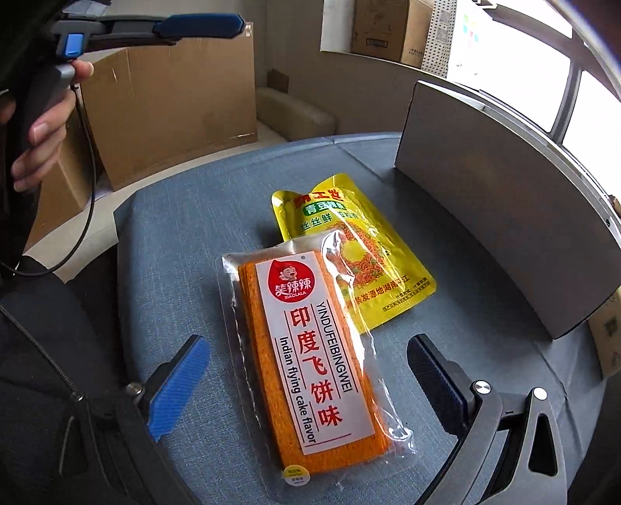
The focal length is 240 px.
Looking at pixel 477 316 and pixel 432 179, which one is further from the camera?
pixel 432 179

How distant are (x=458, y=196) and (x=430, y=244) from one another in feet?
0.247

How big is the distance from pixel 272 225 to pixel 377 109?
0.582 metres

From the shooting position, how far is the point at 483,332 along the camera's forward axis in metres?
0.143

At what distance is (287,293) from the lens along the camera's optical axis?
131mm

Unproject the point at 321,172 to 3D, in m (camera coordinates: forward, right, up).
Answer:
(0.252, 0.018, 0.107)

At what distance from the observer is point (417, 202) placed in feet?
0.755

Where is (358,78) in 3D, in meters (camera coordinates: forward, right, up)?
(0.532, 0.158, 0.566)

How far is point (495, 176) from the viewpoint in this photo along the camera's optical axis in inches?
6.16

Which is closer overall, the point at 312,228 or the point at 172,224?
the point at 312,228

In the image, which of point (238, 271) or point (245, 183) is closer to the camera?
point (238, 271)

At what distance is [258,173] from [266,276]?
15.8cm

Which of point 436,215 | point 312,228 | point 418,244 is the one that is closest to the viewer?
point 312,228

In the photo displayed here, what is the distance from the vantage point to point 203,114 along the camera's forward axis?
0.630 metres

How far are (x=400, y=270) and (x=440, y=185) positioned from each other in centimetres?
13.8

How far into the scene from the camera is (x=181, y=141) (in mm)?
660

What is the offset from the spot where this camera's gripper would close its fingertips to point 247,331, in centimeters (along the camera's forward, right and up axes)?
(1.2, -3.7, -0.2)

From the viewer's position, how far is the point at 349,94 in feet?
1.963

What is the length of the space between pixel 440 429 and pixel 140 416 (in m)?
0.154

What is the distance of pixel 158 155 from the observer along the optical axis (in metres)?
0.648

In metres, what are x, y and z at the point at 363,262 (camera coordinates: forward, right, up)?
(0.158, 0.039, 0.005)

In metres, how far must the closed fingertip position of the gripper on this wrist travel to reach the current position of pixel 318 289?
0.026

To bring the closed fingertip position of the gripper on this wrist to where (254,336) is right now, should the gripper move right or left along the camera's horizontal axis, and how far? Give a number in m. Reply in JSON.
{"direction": "left", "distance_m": 0.029}

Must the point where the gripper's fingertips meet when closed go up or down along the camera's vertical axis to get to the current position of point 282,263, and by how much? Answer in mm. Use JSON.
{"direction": "up", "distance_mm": 40}

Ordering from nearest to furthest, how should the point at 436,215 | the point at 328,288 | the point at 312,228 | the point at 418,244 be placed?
the point at 328,288 → the point at 312,228 → the point at 418,244 → the point at 436,215

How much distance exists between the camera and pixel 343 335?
11.9 cm

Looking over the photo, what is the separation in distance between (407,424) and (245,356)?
4.15 inches
